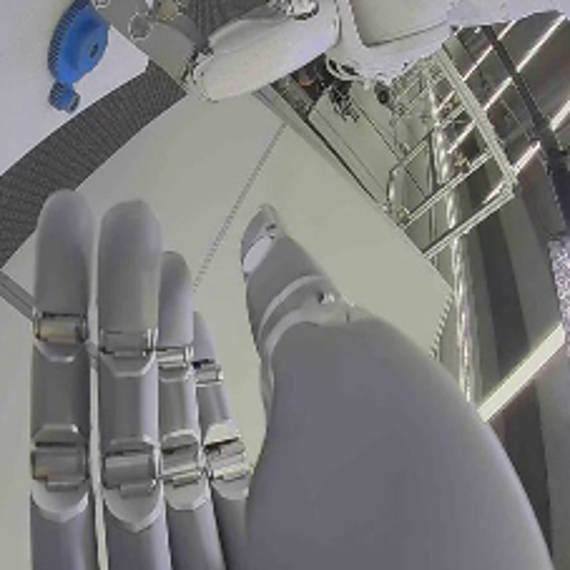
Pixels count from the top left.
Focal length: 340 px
<question>Is point column 322, row 232 at less than 2 metres from the camera? Answer in JSON.</question>
<answer>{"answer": true}</answer>
<question>i need the depth for point column 3, row 423
(Unit: m) Answer in JSON.</question>
<answer>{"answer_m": 0.627}</answer>
<question>For this image, determine the depth of point column 395, row 302. (Unit: m) Answer in JSON.</question>
<answer>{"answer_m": 1.236}</answer>
<question>Which one is farther, camera-wise: point column 538, row 237 or point column 21, row 156? Answer in JSON.</question>
<answer>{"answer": "point column 538, row 237"}</answer>
<question>What's the camera's distance to point column 48, row 56? (Unit: m) Answer in JSON.</question>
<answer>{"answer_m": 0.206}</answer>
<question>Quick one: depth of point column 48, row 119? (Unit: m) Answer in JSON.</question>
<answer>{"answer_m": 0.253}</answer>
<question>Now find how far point column 48, row 56 is from point column 395, row 302. (Unit: m) Answer in JSON.</question>
<answer>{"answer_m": 1.201}</answer>
